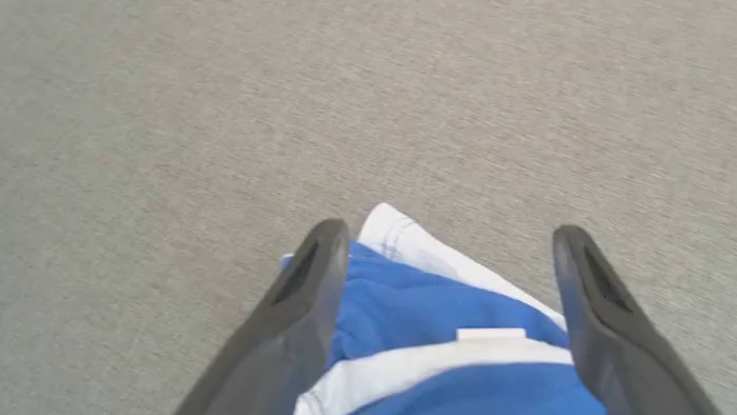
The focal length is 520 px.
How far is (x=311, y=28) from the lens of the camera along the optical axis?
12.14 inches

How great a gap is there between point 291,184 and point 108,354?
0.118 meters

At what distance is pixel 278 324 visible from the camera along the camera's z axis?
0.084 meters

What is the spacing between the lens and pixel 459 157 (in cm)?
26.1

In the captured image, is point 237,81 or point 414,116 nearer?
point 414,116

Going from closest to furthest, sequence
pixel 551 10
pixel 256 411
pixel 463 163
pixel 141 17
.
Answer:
pixel 256 411
pixel 463 163
pixel 551 10
pixel 141 17

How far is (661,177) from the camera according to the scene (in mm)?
238

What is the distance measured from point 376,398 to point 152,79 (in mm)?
227

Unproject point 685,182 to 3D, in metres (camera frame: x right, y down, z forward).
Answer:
(0.153, -0.012, 0.235)

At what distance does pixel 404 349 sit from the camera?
0.201 metres

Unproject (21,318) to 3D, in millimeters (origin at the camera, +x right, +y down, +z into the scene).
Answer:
(-175, 56, 285)

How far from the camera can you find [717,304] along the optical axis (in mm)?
213

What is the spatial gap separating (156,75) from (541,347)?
260 millimetres

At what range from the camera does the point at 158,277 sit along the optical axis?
0.272 metres

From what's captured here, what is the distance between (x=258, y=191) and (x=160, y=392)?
104 mm

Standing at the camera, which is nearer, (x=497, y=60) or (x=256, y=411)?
(x=256, y=411)

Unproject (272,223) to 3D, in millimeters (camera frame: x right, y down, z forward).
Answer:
(-47, 8, 268)

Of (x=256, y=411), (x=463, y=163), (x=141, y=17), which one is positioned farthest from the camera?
(x=141, y=17)

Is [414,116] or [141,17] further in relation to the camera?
[141,17]

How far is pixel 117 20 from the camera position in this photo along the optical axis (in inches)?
13.36

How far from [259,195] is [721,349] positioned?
0.226 m

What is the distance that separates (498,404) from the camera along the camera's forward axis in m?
0.180

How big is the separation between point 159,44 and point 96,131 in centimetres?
6.3
